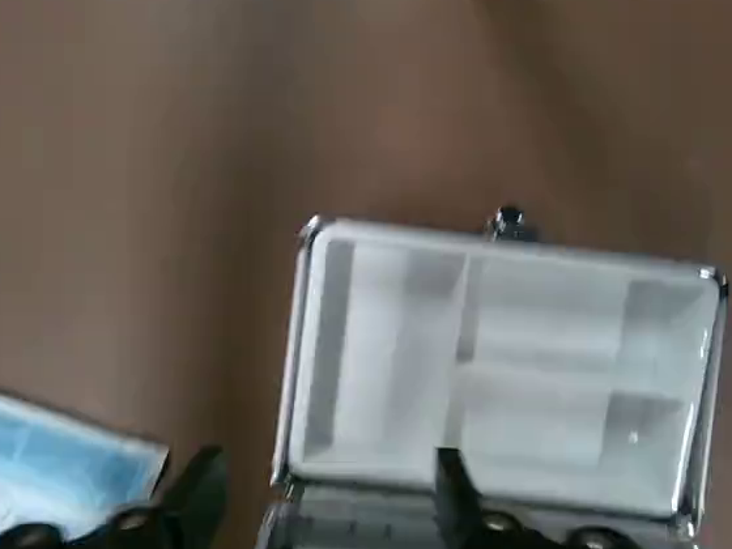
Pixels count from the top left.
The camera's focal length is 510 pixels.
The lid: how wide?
0.137 m

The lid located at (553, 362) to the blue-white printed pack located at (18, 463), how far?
0.408 m

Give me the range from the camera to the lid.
0.291 m

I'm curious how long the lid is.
0.213 m

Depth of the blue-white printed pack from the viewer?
0.399 m

